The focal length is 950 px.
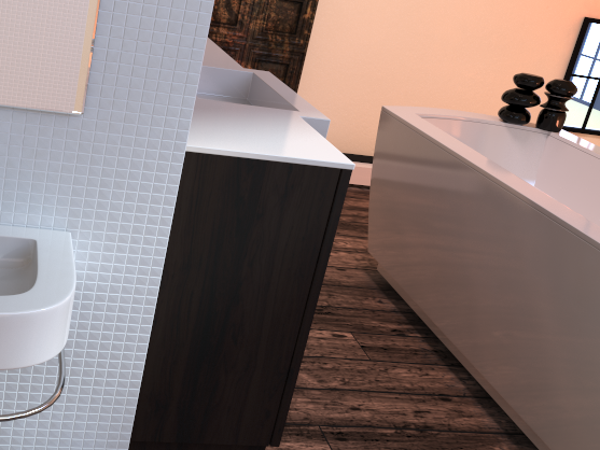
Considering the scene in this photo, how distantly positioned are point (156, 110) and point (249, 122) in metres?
0.61

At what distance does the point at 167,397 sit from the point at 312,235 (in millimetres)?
454

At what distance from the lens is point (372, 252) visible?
382 centimetres

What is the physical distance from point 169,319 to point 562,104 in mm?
2516

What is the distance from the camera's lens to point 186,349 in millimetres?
1906

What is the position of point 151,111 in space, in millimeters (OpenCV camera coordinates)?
(-226, -172, 1438)

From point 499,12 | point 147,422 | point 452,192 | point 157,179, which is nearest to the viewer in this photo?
point 157,179

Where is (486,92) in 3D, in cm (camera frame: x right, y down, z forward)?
(103, -74, 543)

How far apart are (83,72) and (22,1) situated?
0.13 m

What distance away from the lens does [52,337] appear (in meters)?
1.22

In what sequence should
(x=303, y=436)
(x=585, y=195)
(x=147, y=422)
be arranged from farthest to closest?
(x=585, y=195), (x=303, y=436), (x=147, y=422)

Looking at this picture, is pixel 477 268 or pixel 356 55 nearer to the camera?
pixel 477 268

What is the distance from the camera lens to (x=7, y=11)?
1.31 m

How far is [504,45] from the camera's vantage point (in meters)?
5.35

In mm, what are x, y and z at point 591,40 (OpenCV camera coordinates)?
(1607, -1021, 5471)

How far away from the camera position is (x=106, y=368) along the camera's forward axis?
1.60 meters

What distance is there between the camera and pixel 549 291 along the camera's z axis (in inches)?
102

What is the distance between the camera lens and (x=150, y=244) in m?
1.52

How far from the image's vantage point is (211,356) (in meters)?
1.93

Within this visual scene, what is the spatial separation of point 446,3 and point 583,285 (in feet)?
9.97

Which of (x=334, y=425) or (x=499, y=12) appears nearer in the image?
(x=334, y=425)

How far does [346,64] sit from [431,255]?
2118 mm

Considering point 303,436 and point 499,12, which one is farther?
point 499,12
